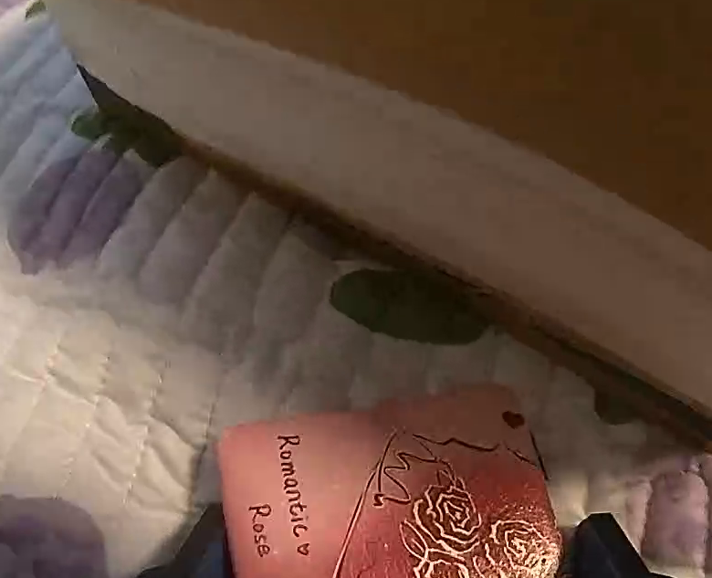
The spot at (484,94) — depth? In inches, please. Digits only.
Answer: 2.7
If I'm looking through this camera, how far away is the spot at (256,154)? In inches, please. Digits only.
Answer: 4.6
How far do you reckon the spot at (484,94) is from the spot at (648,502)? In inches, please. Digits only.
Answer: 3.6
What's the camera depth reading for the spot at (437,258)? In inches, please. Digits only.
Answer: 4.3
